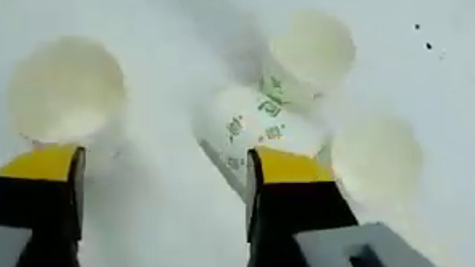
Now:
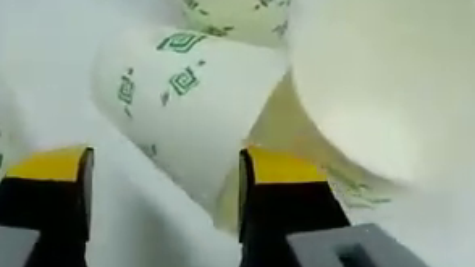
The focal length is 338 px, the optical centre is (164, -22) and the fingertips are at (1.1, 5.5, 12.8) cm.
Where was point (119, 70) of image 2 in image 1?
[231, 113]
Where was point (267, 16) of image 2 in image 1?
[309, 103]
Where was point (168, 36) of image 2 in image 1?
[263, 101]
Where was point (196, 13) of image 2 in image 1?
[274, 90]
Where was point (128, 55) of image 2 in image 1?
[239, 106]
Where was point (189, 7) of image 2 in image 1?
[273, 85]
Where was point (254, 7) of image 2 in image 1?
[308, 98]
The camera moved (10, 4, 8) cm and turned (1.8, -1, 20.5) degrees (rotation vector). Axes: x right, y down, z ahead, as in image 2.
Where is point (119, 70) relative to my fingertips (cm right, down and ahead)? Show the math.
Same point in image 1: (231, 113)
Lens distortion: noticeable, but triangulation still works here
Corrected for the turn = (231, 113) rotated by (-1.8, 1, -20.5) degrees = (284, 92)
Disparity in x = 284 - 119 = 165 px
Pixels from centre = 284 - 164 = 120 px
Depth = (focal length · move right - pixels from centre · move ahead) / disparity = (338 · 10 - 120 · 8) / 165 = (3380 - 960) / 165 = 2420 / 165 = 14.7 cm
Right of the camera = (x - centre x) · depth / focal length = (119 - 164) · 14.7 / 338 = -2.0 cm
Down from the camera = (y - centre y) · depth / focal length = (70 - (-22)) · 14.7 / 338 = 4.0 cm
Offset = (right, down, depth) - fingertips = (-2.0, 4.0, 14.7) - (1.1, 5.5, 12.8) = (-3.1, -1.5, 1.9) cm
Would the fingertips close on that exact spot? no
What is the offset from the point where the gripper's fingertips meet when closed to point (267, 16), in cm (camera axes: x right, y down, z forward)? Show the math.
Same point in image 1: (309, 103)
Lens distortion: too large to triangulate
Depth ≈ 15.4 cm
Right of the camera ≈ 4.9 cm
Down from the camera ≈ 1.8 cm
Offset = (right, down, depth) - fingertips = (4.9, 1.8, 15.4) - (1.1, 5.5, 12.8) = (3.8, -3.7, 2.6) cm
Would the fingertips close on that exact spot? no
